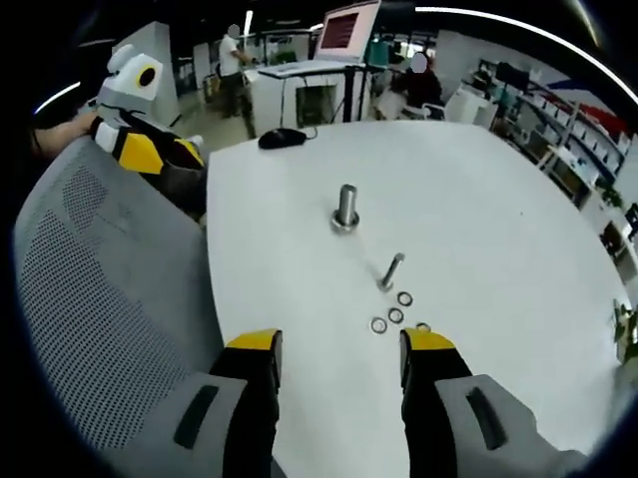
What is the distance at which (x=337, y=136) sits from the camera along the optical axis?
486mm

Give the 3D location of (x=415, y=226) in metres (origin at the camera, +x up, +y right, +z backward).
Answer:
(0.019, 0.142, -0.288)

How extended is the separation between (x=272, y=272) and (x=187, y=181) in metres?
0.742

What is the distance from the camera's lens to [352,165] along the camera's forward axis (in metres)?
0.392

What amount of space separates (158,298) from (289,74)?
1.778ft

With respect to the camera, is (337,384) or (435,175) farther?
(435,175)

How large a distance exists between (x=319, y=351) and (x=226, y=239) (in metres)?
0.192

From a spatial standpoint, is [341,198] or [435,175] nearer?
[341,198]

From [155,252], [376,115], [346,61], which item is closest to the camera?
[155,252]

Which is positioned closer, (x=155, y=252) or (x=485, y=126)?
(x=155, y=252)

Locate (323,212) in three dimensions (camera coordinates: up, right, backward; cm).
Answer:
(3.9, 0.7, -30.8)

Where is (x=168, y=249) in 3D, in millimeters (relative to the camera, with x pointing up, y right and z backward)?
(-13, -184, -210)

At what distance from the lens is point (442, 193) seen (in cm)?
34.2

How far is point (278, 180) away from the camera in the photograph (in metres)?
0.362

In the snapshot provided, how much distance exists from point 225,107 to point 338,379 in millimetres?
4398

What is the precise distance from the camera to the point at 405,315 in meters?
0.204

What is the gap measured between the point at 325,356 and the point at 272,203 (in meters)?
0.235

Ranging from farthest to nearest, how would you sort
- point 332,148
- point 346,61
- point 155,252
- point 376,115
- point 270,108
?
1. point 376,115
2. point 270,108
3. point 346,61
4. point 332,148
5. point 155,252

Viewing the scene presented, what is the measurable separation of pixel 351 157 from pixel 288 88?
169.8cm

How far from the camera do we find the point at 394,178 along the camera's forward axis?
36.6 cm

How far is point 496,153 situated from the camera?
0.529 m

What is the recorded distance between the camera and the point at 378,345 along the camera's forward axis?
18.6 centimetres

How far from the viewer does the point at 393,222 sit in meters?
0.293
